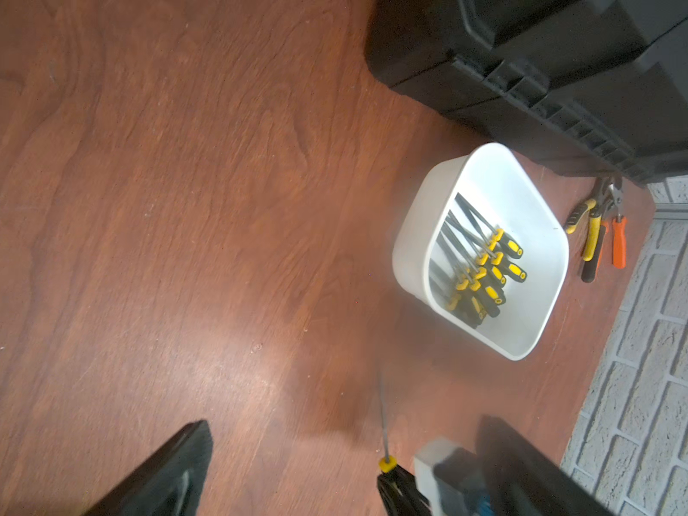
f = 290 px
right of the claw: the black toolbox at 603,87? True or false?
True.
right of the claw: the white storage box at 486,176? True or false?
True.
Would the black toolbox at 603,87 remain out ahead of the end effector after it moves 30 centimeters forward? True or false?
False.
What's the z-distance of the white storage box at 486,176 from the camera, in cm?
33.1 centimeters.
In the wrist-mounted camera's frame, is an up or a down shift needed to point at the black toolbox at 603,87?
Up.
